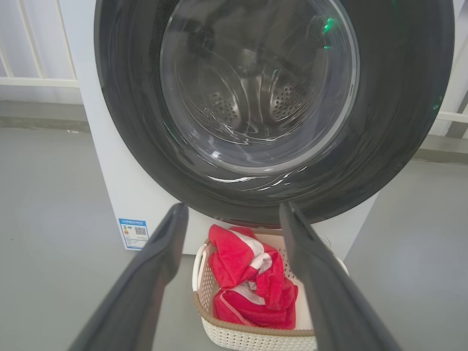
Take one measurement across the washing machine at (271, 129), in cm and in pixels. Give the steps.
Real size ~ 57.4 cm
Endpoints: (90, 129), (429, 129)
Size in pixels = 429 - 90 = 339 px
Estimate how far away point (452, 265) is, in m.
0.736
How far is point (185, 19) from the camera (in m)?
0.375
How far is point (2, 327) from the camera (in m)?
0.498
